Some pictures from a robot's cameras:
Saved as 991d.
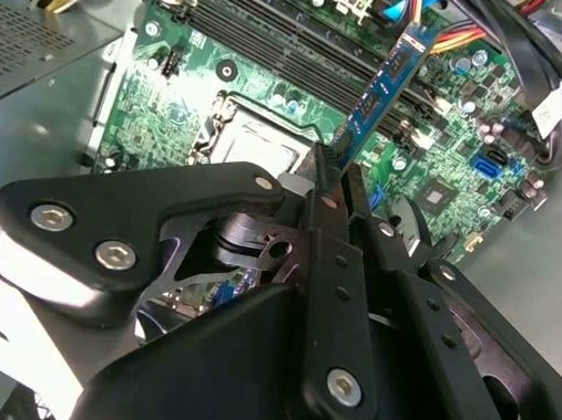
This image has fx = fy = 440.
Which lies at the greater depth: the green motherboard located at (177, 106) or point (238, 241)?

The green motherboard located at (177, 106)

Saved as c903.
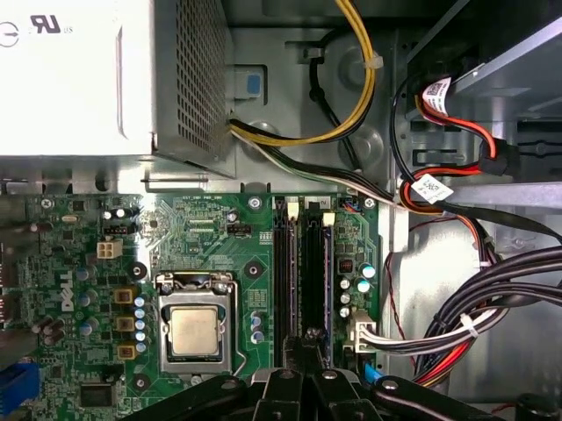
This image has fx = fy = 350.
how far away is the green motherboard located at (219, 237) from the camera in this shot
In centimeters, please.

22.3 centimeters

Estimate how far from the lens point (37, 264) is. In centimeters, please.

22.3 centimeters

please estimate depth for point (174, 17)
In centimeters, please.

9.4 centimeters

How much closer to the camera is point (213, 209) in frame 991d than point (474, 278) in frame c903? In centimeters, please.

7.6 centimeters

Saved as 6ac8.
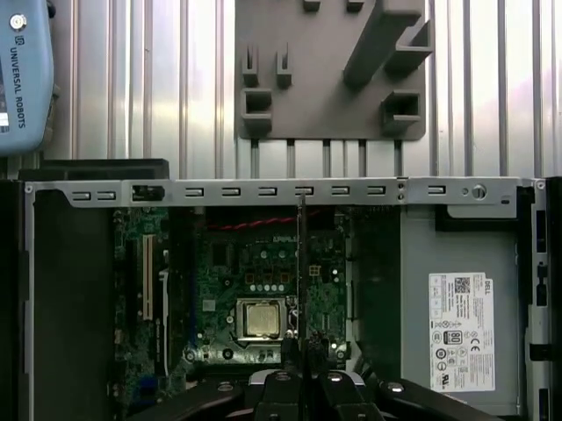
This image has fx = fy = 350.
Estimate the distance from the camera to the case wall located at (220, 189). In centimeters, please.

21.0 centimeters

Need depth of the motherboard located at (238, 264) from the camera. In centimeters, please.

36.3 centimeters

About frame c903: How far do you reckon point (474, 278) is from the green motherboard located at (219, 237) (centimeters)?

14.8 centimeters

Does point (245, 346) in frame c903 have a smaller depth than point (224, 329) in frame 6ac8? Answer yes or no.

Yes

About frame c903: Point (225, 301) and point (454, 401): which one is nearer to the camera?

Point (454, 401)

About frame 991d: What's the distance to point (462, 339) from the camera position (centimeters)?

8.9 centimeters

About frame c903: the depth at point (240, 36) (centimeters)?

22.7 centimeters

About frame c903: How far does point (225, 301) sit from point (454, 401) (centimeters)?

15.5 centimeters

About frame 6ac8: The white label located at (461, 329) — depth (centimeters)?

22.6 centimeters

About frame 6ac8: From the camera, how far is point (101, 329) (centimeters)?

34.0 centimeters

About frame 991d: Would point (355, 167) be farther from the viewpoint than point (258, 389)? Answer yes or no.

Yes

